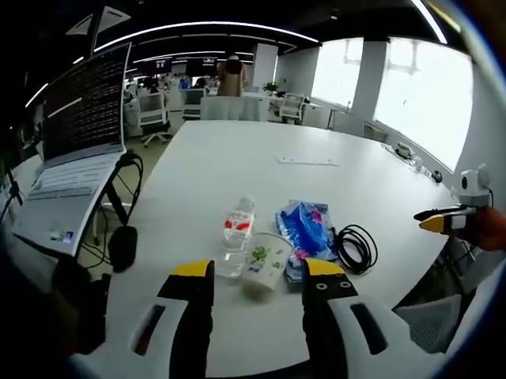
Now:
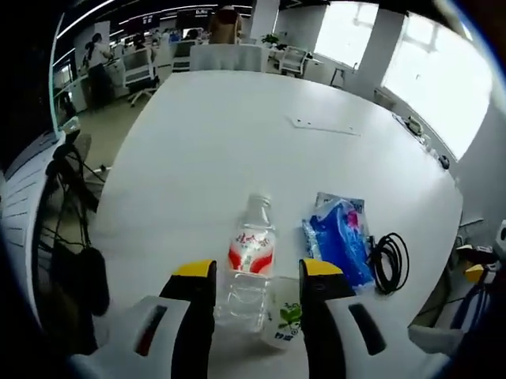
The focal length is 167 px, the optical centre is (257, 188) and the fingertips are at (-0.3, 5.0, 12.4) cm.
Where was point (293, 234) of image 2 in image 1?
[270, 225]
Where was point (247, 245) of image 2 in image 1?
[235, 217]
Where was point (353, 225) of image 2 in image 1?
[317, 220]
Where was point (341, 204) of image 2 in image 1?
[303, 204]
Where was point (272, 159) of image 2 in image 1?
[260, 182]
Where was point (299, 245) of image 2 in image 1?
[274, 233]
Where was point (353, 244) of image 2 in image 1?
[317, 233]
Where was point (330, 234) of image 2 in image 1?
[296, 224]
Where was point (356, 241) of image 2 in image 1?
[320, 231]
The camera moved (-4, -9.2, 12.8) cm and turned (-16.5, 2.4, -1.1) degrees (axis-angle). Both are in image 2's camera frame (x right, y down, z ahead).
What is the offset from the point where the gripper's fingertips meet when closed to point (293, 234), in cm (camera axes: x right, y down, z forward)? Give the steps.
Match in image 1: (270, 225)
Lens distortion: small
With the camera's turn undone = (270, 225) rotated by (16.5, -2.4, 1.1) degrees = (262, 176)
Shift in y = 176 - 234 = -58 px
Pixels from centre = 176 - 188 = -12 px
Depth = (focal length * move down - pixels from centre * move ahead) / shift = (167 * (-9.2) - (-12) * 12.8) / (-58) = (-1536.4 - (-153.6)) / (-58) = -1382.8 / (-58) = 23.8 cm
Right of the camera ≈ 5.4 cm
Down from the camera ≈ 6.8 cm
From the fingertips = (right, down, depth) - fingertips = (5.4, 6.8, 23.8) - (-0.3, 5.0, 12.4) = (5.7, 1.8, 11.4) cm
Would the fingertips close on that exact spot? no
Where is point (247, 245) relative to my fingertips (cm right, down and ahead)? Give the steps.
Match in image 1: (235, 217)
Lens distortion: small
With the camera's turn undone = (235, 217) rotated by (16.5, -2.4, 1.1) degrees = (228, 168)
Shift in y = 168 - 245 = -77 px
Pixels from centre = 168 - 188 = -20 px
Depth = (focal length * move down - pixels from centre * move ahead) / shift = (167 * (-9.2) - (-20) * 12.8) / (-77) = (-1536.4 - (-256)) / (-77) = -1280.4 / (-77) = 16.6 cm
Right of the camera ≈ -1.1 cm
Down from the camera ≈ 5.9 cm
From the fingertips = (right, down, depth) - fingertips = (-1.1, 5.9, 16.6) - (-0.3, 5.0, 12.4) = (-0.8, 0.9, 4.2) cm
Would the fingertips close on that exact spot? no
